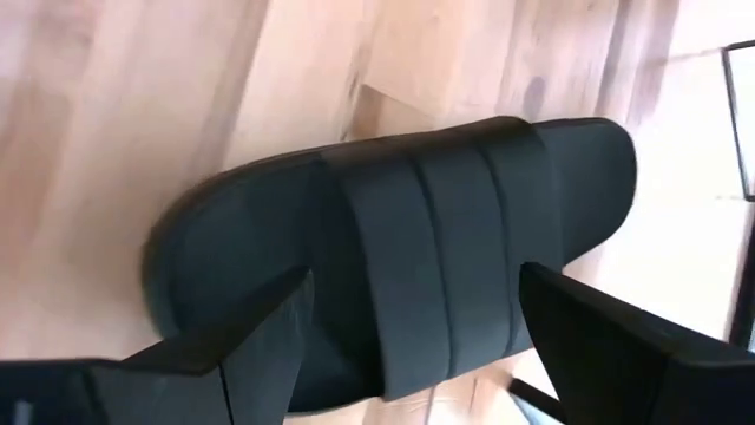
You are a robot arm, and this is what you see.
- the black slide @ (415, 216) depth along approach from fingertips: 2.2 cm
